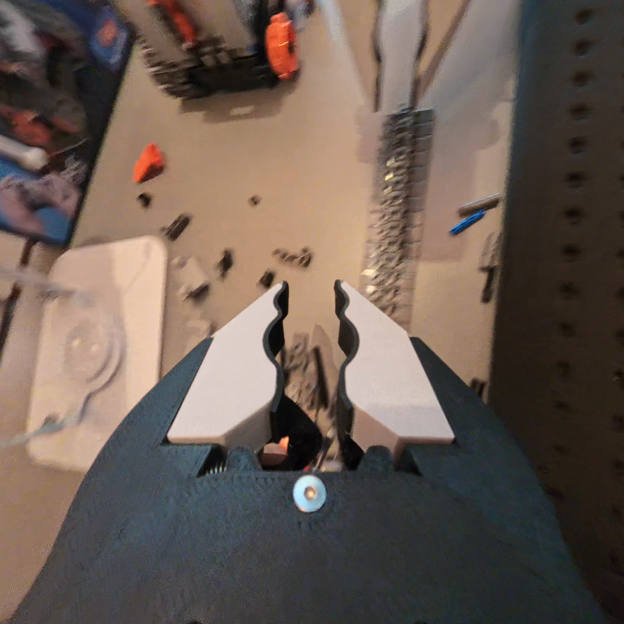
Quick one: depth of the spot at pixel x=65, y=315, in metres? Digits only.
0.281
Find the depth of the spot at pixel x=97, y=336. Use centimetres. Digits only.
25.6
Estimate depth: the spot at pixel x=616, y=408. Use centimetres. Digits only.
13.0
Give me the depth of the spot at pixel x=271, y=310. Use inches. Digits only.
4.3
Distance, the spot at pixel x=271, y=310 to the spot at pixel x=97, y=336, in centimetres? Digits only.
24.4
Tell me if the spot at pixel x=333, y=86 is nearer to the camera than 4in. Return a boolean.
false
